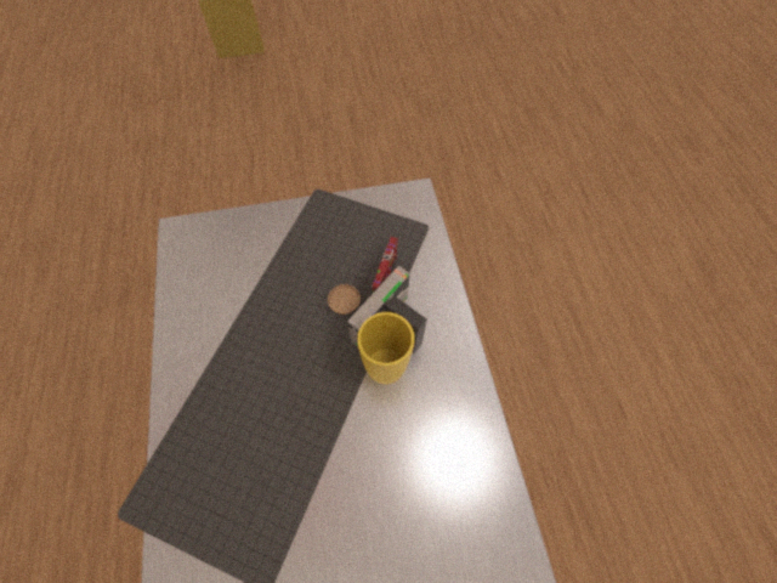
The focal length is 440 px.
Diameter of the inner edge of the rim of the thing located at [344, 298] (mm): 53
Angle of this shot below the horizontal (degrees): 63
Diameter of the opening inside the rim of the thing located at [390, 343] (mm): 71
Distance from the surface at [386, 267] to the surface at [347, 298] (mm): 98
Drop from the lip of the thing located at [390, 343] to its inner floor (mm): 119
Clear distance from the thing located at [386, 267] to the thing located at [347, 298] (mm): 22
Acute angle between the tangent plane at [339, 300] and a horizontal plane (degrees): 0
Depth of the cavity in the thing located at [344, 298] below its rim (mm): 8
